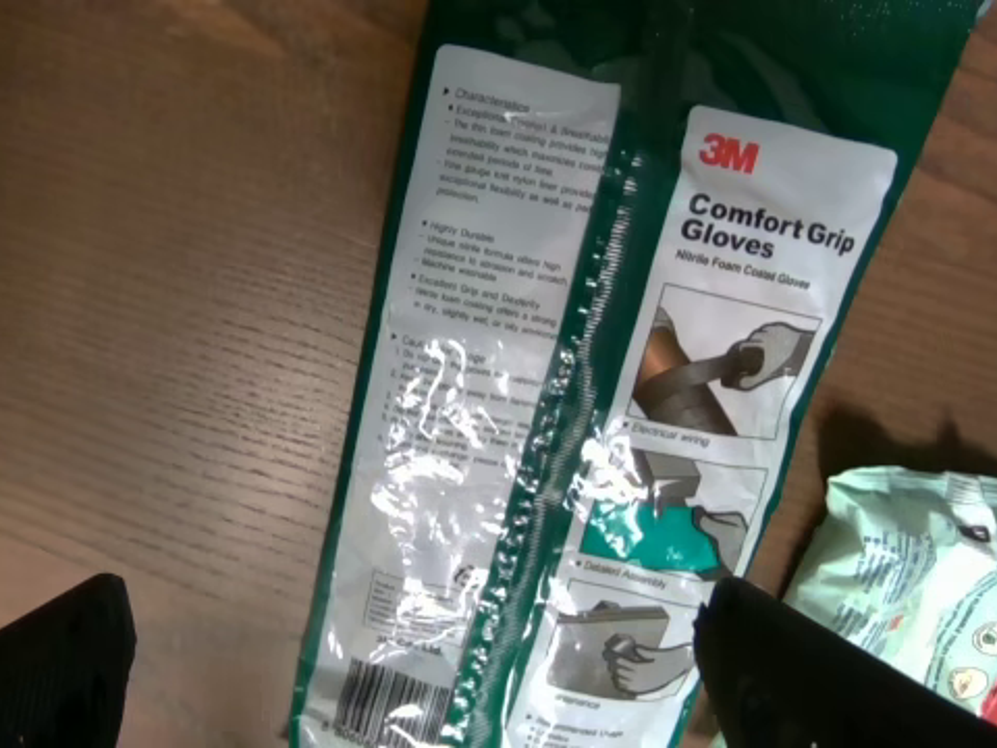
1. how far the package seen at (661,148) from gripper fingers
Measure in centimetres.
about 14.1 centimeters
2. State the gripper-frame displacement from the fingertips to the barcode seen at (393,707). Measure in centimetres.
left 0.5 centimeters, then down 13.0 centimeters, then forward 8.5 centimeters
